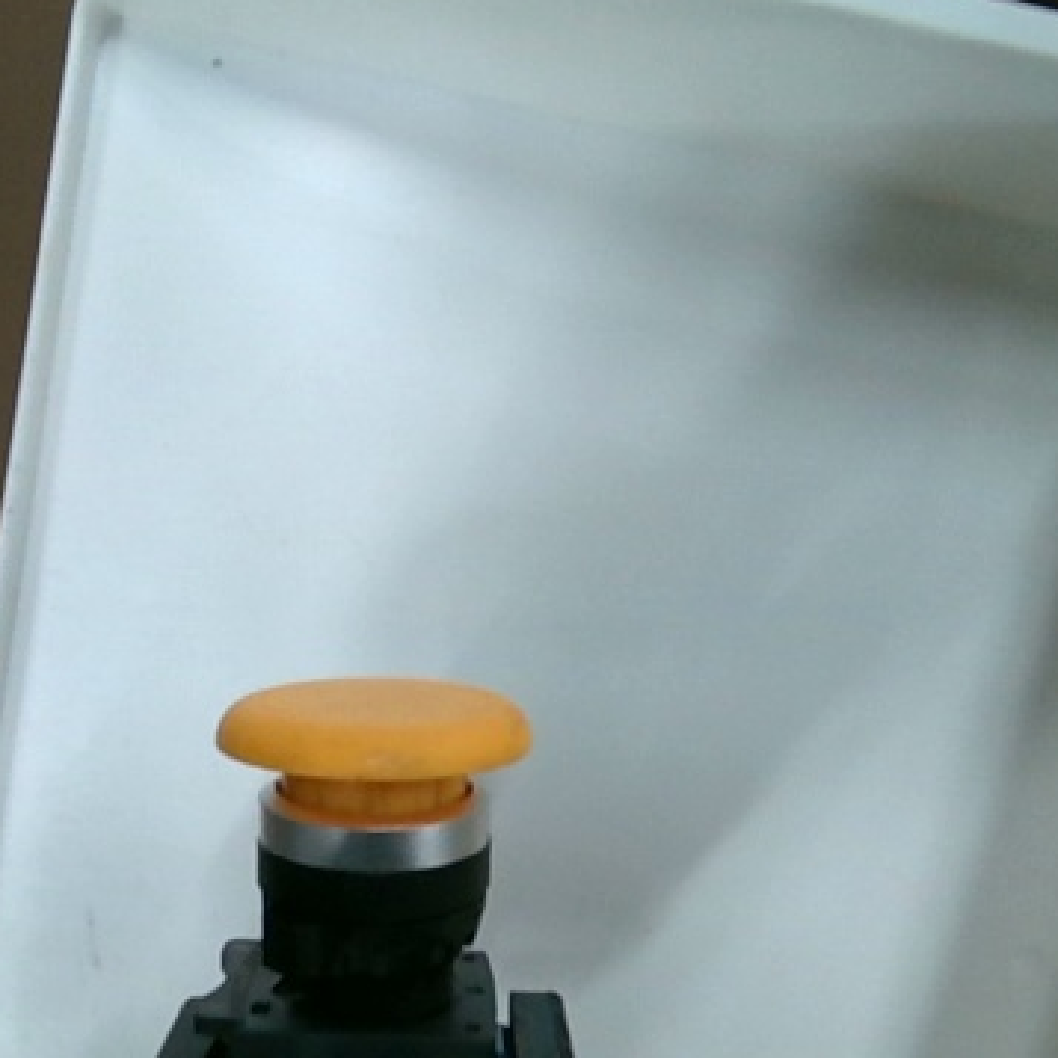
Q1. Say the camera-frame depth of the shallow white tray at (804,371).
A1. Approximately 186 millimetres.

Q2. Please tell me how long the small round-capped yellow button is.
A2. Approximately 37 millimetres.

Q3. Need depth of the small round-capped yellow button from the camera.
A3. Approximately 135 millimetres.

